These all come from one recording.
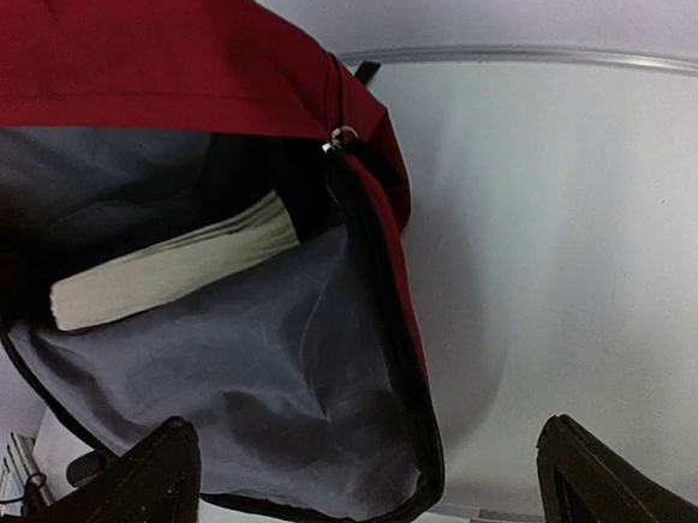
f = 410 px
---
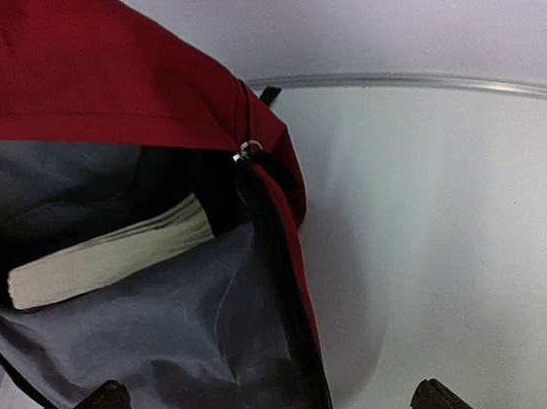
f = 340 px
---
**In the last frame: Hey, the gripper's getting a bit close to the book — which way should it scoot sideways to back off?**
right

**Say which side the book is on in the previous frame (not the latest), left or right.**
left

